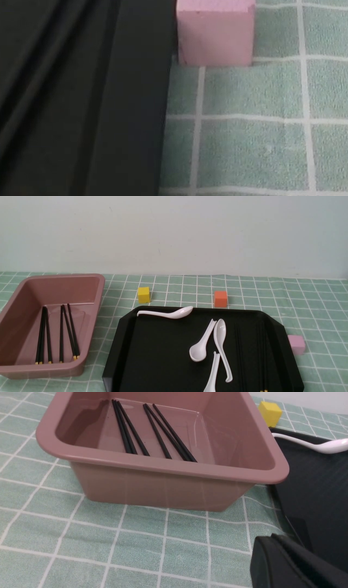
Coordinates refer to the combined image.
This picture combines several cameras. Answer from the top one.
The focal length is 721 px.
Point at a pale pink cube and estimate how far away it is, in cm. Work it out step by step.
Location: (215, 14)
Endpoints: (177, 15), (255, 15)
Size in pixels = 255 − 177 = 78 px
Actual size ≈ 3.6 cm
Distance from the camera = focal length × actual size / size in pixels = 721 × 3.6 / 78 = 33.3 cm
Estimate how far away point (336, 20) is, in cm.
37.6
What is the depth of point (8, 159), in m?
0.310
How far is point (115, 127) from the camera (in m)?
0.286
